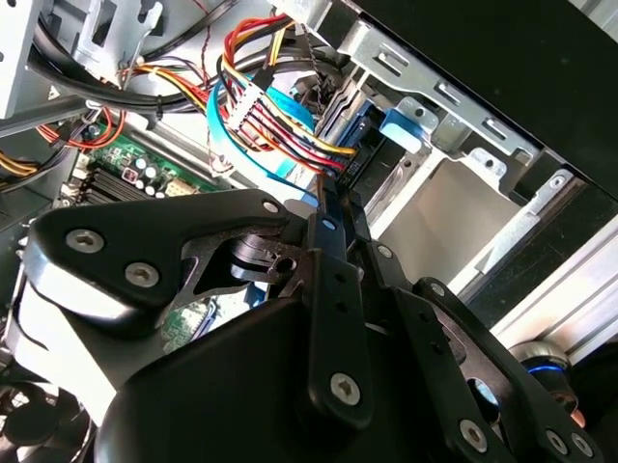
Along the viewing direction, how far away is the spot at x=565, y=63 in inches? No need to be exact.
About 5 in.
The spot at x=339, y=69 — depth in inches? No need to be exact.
About 10 in.
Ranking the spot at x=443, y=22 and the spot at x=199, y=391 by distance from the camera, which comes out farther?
The spot at x=443, y=22.
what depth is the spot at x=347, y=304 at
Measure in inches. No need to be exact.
About 3 in.
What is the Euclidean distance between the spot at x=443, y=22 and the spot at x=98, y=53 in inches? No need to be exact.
About 8 in.
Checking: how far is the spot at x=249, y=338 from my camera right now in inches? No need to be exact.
About 3 in.
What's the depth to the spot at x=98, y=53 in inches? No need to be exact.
About 9 in.
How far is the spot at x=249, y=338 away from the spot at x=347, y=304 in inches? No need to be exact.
About 1 in.
